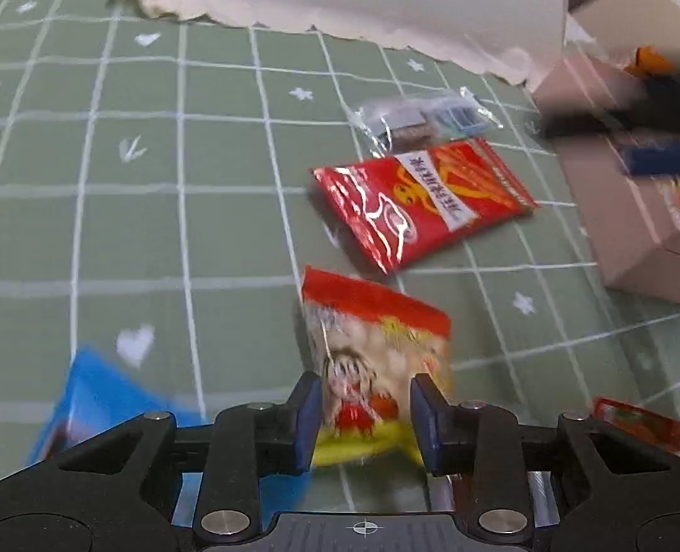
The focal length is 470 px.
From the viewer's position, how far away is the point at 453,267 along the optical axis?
23.5 cm

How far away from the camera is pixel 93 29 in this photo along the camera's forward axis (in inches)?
9.49

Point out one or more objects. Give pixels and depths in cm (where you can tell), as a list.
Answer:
- red packet [422,202]: 23.5 cm
- blue packet [92,410]: 13.2 cm
- clear wrapper [425,121]
- pink box [671,247]: 23.6 cm
- cartoon snack bag [378,354]

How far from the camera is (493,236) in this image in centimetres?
25.7

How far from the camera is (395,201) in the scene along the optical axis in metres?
0.229

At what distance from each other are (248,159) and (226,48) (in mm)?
98

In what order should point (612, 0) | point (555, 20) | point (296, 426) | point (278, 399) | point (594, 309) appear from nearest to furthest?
point (296, 426)
point (278, 399)
point (594, 309)
point (555, 20)
point (612, 0)

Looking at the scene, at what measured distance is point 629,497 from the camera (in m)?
0.058

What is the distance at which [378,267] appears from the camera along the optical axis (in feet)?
0.688

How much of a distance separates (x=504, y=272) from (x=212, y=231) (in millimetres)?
153

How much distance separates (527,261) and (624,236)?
7.7 cm

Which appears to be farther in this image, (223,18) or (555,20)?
(555,20)

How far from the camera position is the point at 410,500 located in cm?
16.7

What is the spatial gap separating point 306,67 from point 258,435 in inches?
9.92

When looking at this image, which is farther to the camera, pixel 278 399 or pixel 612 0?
pixel 612 0

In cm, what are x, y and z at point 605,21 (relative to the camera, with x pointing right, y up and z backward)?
(75.1, 73.2, -104.8)

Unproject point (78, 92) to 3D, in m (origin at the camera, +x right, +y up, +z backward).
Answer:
(-0.143, 0.098, -0.213)

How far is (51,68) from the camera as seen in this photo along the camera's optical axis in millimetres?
215
